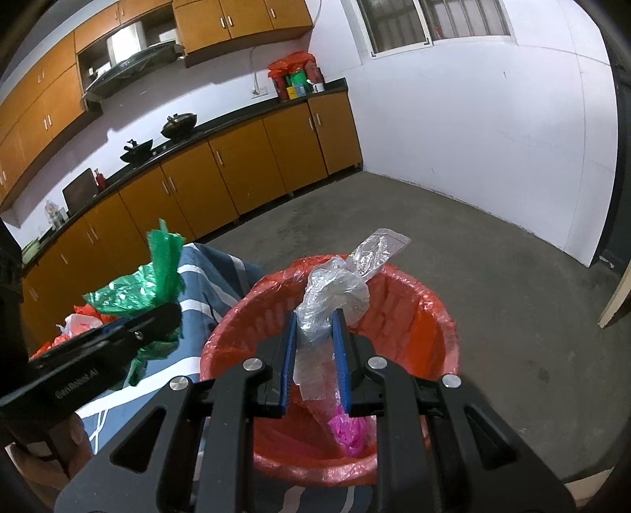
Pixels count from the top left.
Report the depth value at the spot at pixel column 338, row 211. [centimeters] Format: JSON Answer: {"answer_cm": 156.6}
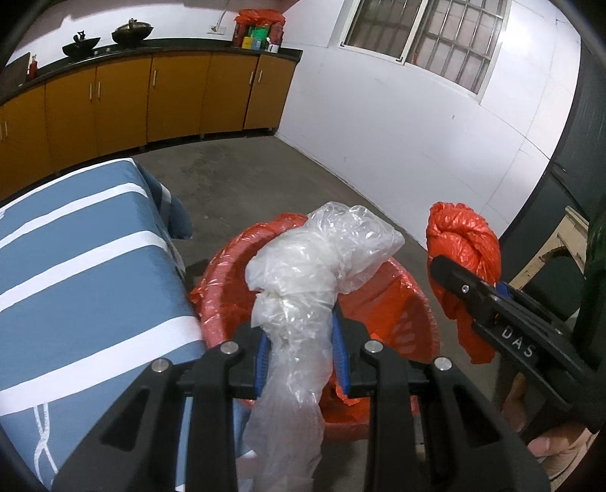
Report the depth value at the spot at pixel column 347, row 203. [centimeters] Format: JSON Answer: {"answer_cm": 143.0}
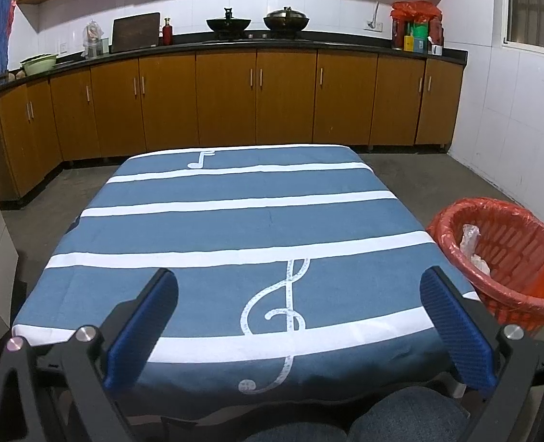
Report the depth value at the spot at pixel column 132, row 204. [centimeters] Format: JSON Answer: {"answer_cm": 45.7}
